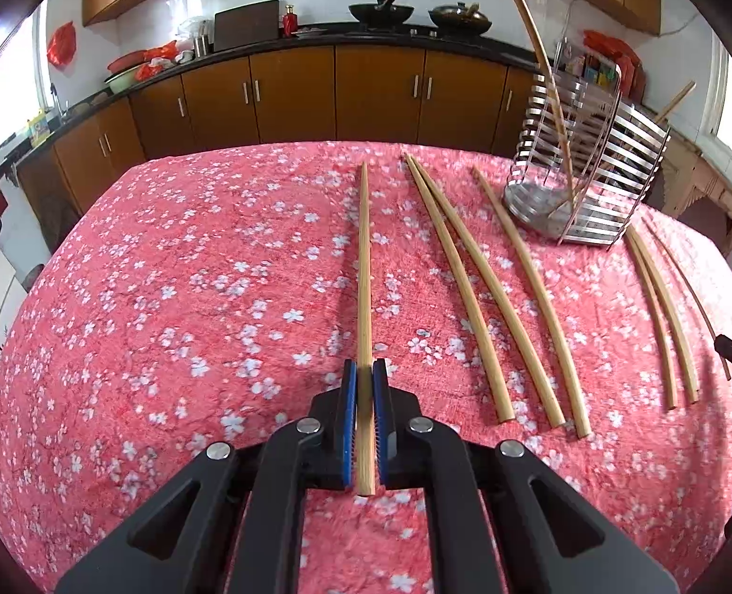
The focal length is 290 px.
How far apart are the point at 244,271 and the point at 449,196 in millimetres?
174

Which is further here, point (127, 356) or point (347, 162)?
point (347, 162)

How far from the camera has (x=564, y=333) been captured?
0.483 ft

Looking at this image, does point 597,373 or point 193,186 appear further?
point 193,186

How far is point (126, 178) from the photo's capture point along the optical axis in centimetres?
26.8

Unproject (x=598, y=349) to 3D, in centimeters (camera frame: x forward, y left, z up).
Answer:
(13.9, -14.6, -3.4)

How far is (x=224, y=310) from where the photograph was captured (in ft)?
0.499

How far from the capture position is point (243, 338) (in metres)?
0.141

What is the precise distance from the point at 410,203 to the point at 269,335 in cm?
14.8

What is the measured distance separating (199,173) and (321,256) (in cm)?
20.4

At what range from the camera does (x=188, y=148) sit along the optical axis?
118.6 centimetres

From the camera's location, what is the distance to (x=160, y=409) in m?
0.112

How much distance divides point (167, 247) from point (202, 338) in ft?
0.327

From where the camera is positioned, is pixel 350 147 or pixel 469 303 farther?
pixel 350 147

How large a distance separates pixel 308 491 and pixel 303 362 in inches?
2.41

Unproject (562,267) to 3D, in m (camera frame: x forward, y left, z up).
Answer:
(0.184, -0.148, 0.022)

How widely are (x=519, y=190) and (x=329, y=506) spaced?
0.896 ft

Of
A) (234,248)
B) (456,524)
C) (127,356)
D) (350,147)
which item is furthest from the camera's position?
(350,147)

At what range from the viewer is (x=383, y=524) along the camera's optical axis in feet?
0.293

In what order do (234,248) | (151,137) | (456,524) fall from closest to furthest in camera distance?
(456,524), (234,248), (151,137)

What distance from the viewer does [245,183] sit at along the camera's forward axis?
0.242m

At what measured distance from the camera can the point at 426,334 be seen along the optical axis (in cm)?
14.7

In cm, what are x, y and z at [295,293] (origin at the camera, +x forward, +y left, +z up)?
(16.1, 4.0, 0.2)
